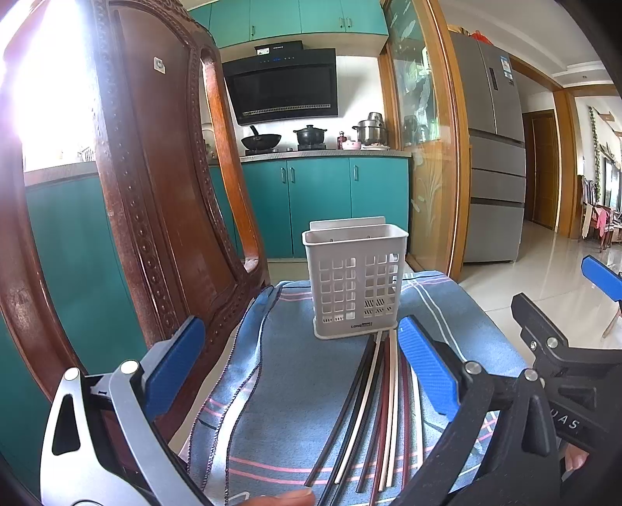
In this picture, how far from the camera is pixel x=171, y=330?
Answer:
Looks like 0.188 m.
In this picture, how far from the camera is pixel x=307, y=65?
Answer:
Looks like 1.429 m.
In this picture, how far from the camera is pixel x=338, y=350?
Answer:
Looks like 0.325 m.
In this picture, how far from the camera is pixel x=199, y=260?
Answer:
Looks like 0.260 m.
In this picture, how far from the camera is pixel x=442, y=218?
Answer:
Looks like 1.095 m.
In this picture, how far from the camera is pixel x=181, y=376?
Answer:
Looks like 0.080 m.
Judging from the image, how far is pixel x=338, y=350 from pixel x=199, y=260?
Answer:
Roughly 0.227 m in a straight line.
